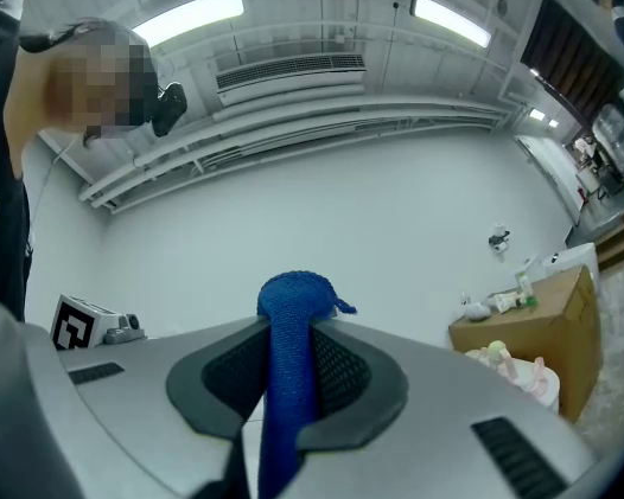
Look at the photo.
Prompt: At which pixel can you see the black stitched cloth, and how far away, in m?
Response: I can't tell, because I don't see any black stitched cloth.

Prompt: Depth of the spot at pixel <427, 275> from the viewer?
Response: The spot at pixel <427, 275> sits about 1.26 meters away.

